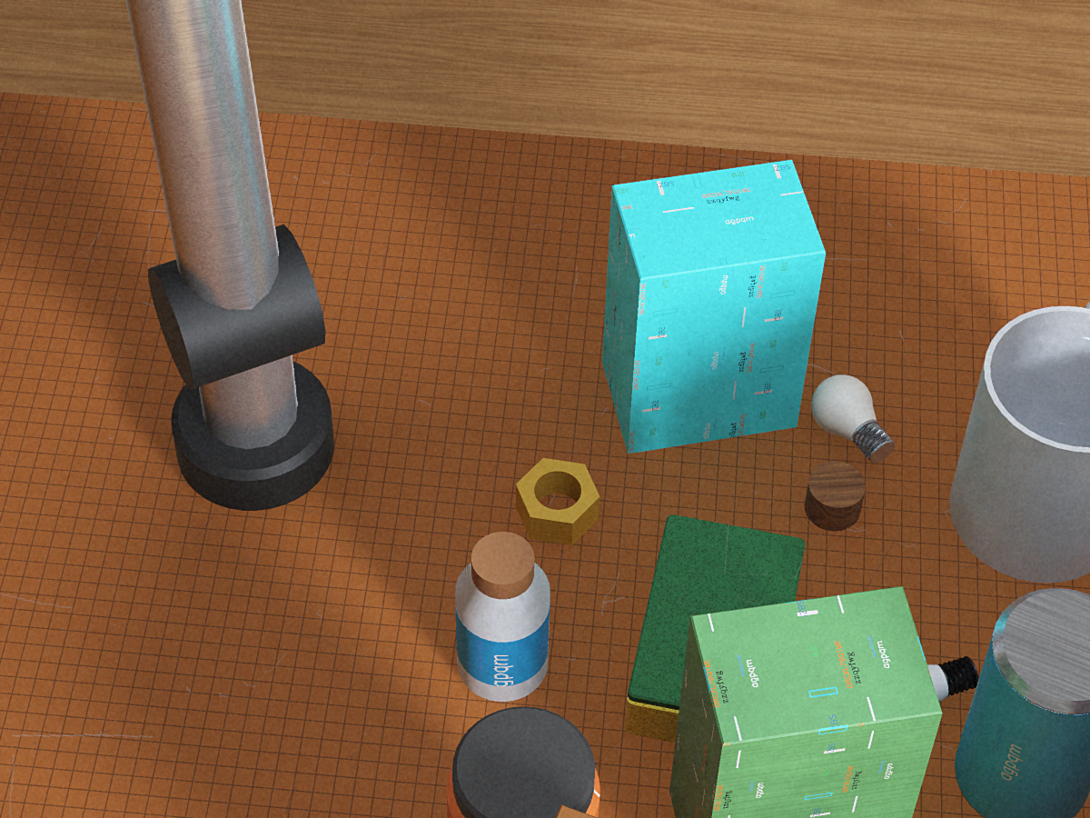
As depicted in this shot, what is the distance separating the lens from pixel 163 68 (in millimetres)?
1054

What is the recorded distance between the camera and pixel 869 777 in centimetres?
105.2

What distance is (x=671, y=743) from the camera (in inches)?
46.74

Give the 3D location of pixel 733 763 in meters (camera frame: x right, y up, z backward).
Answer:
(0.080, -0.150, -1.019)

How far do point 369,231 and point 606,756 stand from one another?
0.366 metres

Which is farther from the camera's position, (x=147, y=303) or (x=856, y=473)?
(x=147, y=303)

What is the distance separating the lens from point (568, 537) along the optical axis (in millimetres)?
1252

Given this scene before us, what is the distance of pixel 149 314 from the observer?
4.418 ft

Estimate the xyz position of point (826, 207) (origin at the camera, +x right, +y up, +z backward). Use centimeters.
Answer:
(16.4, 11.7, -140.3)

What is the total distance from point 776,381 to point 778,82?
4.206ft

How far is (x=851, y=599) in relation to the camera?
104.9cm

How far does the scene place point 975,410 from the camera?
120.8 cm

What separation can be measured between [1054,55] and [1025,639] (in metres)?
1.557

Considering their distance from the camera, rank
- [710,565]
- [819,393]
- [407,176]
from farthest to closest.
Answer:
[407,176] > [819,393] > [710,565]

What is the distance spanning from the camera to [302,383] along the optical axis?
127.5cm

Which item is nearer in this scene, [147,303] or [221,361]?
[221,361]

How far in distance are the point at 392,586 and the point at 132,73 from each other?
1375 mm
